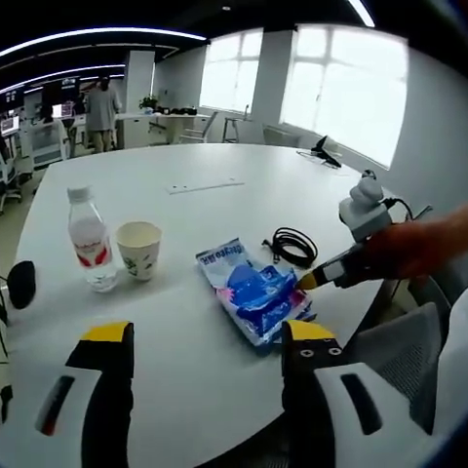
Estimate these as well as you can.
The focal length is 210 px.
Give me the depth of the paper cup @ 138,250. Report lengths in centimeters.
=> Roughly 27.9 centimeters.
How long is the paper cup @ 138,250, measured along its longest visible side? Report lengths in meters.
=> Roughly 0.093 meters.
